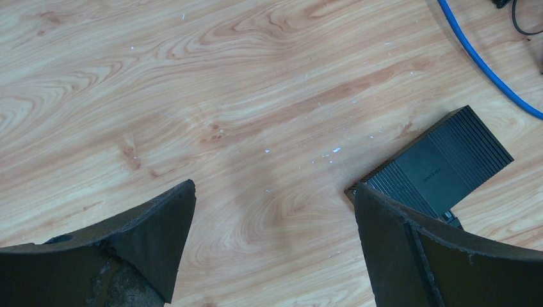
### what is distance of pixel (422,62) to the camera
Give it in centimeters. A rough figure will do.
29 cm or so.

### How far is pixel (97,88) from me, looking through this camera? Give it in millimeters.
291 mm or so.

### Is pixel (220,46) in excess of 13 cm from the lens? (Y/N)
Y

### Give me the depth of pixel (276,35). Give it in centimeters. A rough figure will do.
Depth: 30 cm.

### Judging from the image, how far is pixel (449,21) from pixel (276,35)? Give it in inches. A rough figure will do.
About 7 in apart.

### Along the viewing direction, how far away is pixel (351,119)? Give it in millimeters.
It's roughly 284 mm from the lens.

